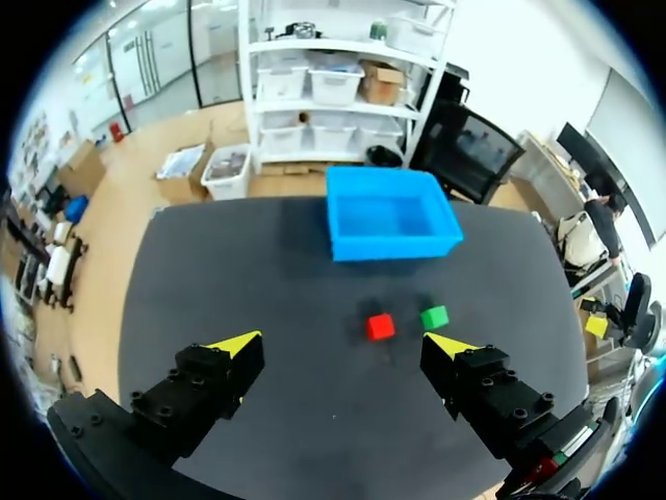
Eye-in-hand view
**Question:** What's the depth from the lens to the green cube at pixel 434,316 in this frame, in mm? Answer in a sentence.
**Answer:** I'd say 310 mm.

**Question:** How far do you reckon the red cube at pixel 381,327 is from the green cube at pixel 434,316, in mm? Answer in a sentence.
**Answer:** I get 90 mm.

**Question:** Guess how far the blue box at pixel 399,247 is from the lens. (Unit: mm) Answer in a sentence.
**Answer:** It's about 345 mm away.

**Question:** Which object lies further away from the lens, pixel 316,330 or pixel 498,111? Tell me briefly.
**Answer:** Looks like pixel 498,111.

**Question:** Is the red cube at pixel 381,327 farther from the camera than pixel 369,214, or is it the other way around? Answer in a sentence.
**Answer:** I'd go with pixel 369,214.

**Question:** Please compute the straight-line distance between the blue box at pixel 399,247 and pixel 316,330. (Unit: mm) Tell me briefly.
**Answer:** 181 mm

